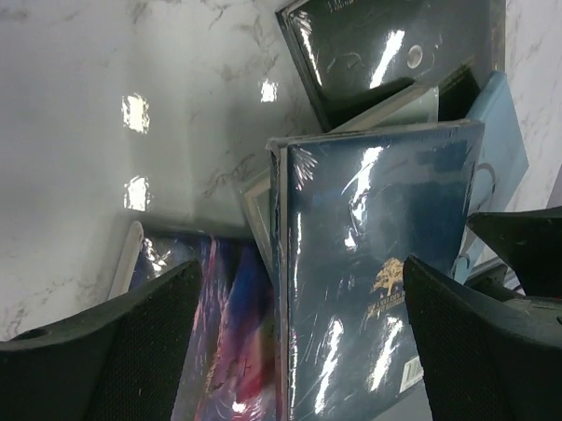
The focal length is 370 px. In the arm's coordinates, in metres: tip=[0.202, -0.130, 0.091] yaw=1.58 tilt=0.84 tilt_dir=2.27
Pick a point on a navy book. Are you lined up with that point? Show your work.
Navy book: pixel (365, 200)
Going straight down, the gripper lands at: (205, 208)
Gap right in the image ≈ 0.056 m
Gap up in the image ≈ 0.009 m
Image right, in the arm's axes = (cos(yaw), sin(yaw)) = (cos(1.58), sin(1.58)) = (-0.009, 1.000)
Image up, in the arm's axes = (-sin(yaw), cos(yaw)) = (-1.000, -0.009)
Move = gap right × image right + gap up × image up = 0.056 × (-0.009, 1.000) + 0.009 × (-1.000, -0.009) = (-0.010, 0.056) m
New position = tip + move = (0.202, -0.130) + (-0.010, 0.056) = (0.192, -0.074) m
Distance to move = √((-0.010)² + 0.056²) = 0.057 m
Lined up (within 0.02 m)? 0.057 ≥ 0.02, so no
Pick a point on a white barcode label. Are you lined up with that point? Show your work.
White barcode label: pixel (413, 369)
Going straight down, the gripper lands at: (205, 208)
Gap right in the image ≈ 0.122 m
Gap up in the image ≈ -0.143 m
Image right, in the arm's axes = (cos(yaw), sin(yaw)) = (cos(1.58), sin(1.58)) = (-0.009, 1.000)
Image up, in the arm's axes = (-sin(yaw), cos(yaw)) = (-1.000, -0.009)
Move = gap right × image right + gap up × image up = 0.122 × (-0.009, 1.000) + (-0.143) × (-1.000, -0.009) = (0.142, 0.123) m
New position = tip + move = (0.202, -0.130) + (0.142, 0.123) = (0.344, -0.007) m
Distance to move = √(0.142² + 0.123²) = 0.188 m
Lined up (within 0.02 m)? 0.188 ≥ 0.02, so no
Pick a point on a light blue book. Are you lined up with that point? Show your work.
Light blue book: pixel (501, 168)
Going straight down, the gripper lands at: (205, 208)
Gap right in the image ≈ 0.257 m
Gap up in the image ≈ -0.009 m (measured parallel to the ground, though from here the point appears above the landing spot)
Image right, in the arm's axes = (cos(yaw), sin(yaw)) = (cos(1.58), sin(1.58)) = (-0.009, 1.000)
Image up, in the arm's axes = (-sin(yaw), cos(yaw)) = (-1.000, -0.009)
Move = gap right × image right + gap up × image up = 0.257 × (-0.009, 1.000) + (-0.009) × (-1.000, -0.009) = (0.007, 0.257) m
New position = tip + move = (0.202, -0.130) + (0.007, 0.257) = (0.209, 0.127) m
Distance to move = √(0.007² + 0.257²) = 0.257 m
Lined up (within 0.02 m)? 0.257 ≥ 0.02, so no
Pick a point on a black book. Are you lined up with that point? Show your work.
Black book: pixel (361, 45)
Going straight down, the gripper lands at: (205, 208)
Gap right in the image ≈ 0.094 m
Gap up in the image ≈ 0.086 m
Image right, in the arm's axes = (cos(yaw), sin(yaw)) = (cos(1.58), sin(1.58)) = (-0.009, 1.000)
Image up, in the arm's axes = (-sin(yaw), cos(yaw)) = (-1.000, -0.009)
Move = gap right × image right + gap up × image up = 0.094 × (-0.009, 1.000) + 0.086 × (-1.000, -0.009) = (-0.087, 0.093) m
New position = tip + move = (0.202, -0.130) + (-0.087, 0.093) = (0.115, -0.037) m
Distance to move = √((-0.087)² + 0.093²) = 0.127 m
Lined up (within 0.02 m)? 0.127 ≥ 0.02, so no
